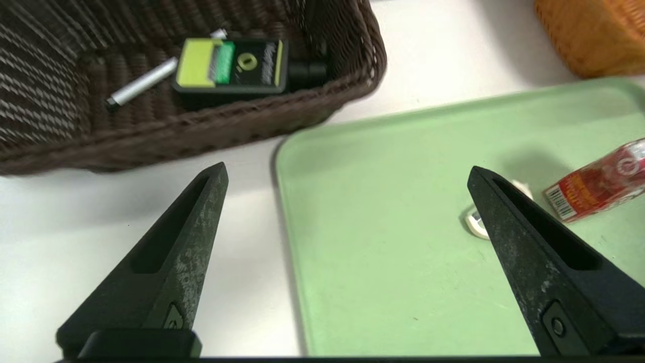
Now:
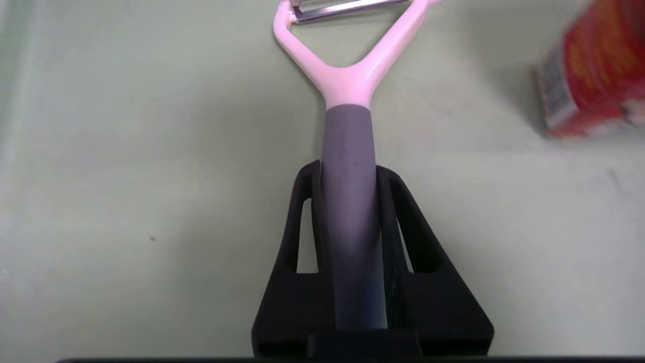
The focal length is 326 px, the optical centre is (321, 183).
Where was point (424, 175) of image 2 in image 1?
hidden
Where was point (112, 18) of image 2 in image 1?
[335, 194]
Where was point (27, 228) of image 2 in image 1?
[335, 326]
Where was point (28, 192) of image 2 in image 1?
[326, 305]
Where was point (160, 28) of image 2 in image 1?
[368, 196]
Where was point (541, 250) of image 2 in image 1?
hidden
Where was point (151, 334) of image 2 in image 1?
out of view
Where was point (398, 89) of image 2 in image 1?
hidden
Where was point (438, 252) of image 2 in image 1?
on the gripper
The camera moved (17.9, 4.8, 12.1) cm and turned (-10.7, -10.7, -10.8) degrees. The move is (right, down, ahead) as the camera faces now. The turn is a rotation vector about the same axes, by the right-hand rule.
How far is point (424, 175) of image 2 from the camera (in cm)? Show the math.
In image 1: hidden, so can't triangulate
Depth ~ 12.9 cm
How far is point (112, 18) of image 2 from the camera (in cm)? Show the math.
In image 1: (335, 194)
Lens distortion: small
Corrected for the turn = (335, 194) rotated by (10.7, 10.7, 10.8) degrees = (401, 141)
Parallax in x = 401 - 112 = 289 px
Pixels from centre = 401 - 321 = 80 px
Depth = (focal length * move right - pixels from centre * move ahead) / parallax = (326 * 17.9 - 80 * 12.1) / 289 = (5835.4 - 968) / 289 = 4867.4 / 289 = 16.8 cm
